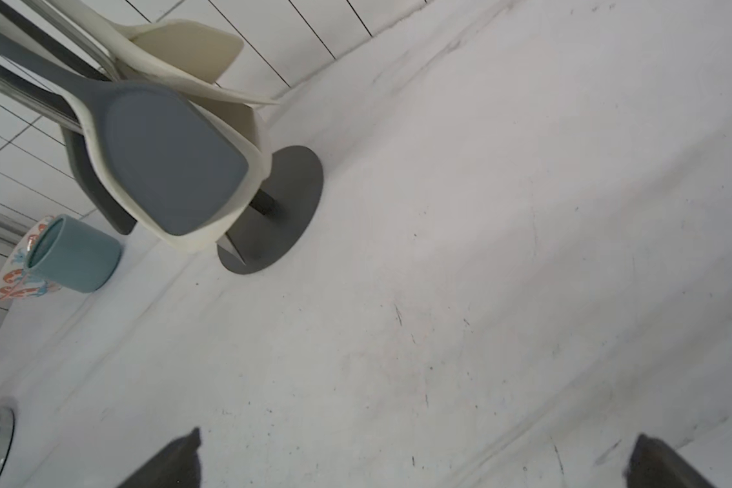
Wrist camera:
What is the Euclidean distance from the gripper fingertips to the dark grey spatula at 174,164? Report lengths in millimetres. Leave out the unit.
270
